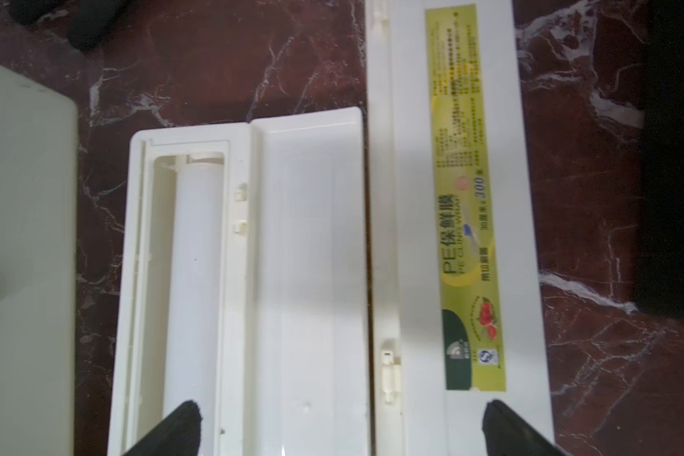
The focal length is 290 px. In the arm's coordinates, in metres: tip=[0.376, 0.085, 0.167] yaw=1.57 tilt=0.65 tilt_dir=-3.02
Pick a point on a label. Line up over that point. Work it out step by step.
Label: pixel (470, 301)
Where the gripper would land: (353, 369)
Error right in the image ~ 0.065 m
Error up in the image ~ 0.037 m
Image right, in the arm's axes = (cos(yaw), sin(yaw)) = (cos(1.57), sin(1.57)) = (0.001, 1.000)
Image up, in the arm's axes = (-sin(yaw), cos(yaw)) = (-1.000, 0.001)
Move = error right * image right + error up * image up = 0.065 * (0.001, 1.000) + 0.037 * (-1.000, 0.001) = (-0.037, 0.065) m
New position = tip + move = (0.376, 0.085) + (-0.037, 0.065) = (0.339, 0.150) m
Length of the move = sqrt((-0.037)**2 + 0.065**2) = 0.075 m
Already lined up (within 0.02 m)? 0.075 >= 0.02, so no
